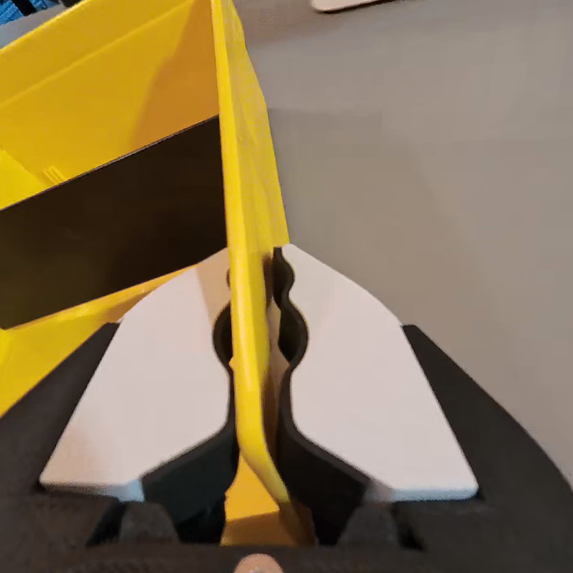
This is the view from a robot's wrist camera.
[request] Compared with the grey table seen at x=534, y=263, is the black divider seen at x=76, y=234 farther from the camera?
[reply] Yep
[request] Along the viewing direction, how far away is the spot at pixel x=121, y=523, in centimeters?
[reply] 6.1 cm
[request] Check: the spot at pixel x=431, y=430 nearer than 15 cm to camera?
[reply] Yep
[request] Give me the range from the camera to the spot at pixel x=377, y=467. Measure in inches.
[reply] 2.7 in
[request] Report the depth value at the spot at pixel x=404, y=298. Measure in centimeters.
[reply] 19.2 cm
